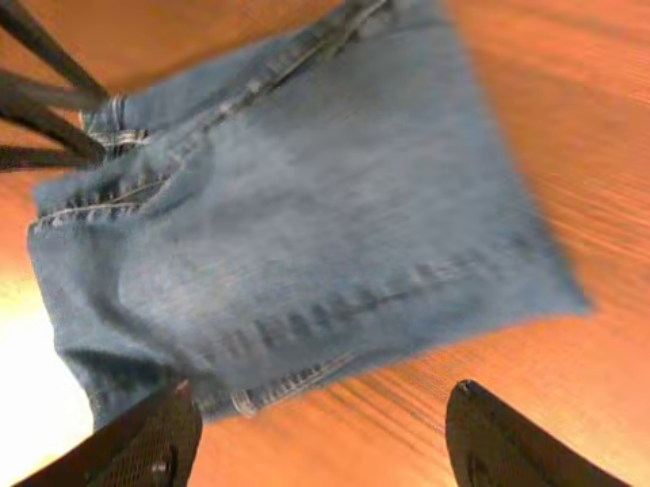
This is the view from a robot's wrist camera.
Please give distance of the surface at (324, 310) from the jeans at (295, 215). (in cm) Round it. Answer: 7 centimetres
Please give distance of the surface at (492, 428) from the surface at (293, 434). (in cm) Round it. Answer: 28 centimetres
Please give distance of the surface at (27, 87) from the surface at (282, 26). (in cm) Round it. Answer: 21 centimetres
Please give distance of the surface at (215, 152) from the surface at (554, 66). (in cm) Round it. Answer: 25 centimetres
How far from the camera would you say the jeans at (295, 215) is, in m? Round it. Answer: 0.31 metres
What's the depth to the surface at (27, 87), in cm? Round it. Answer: 23 centimetres
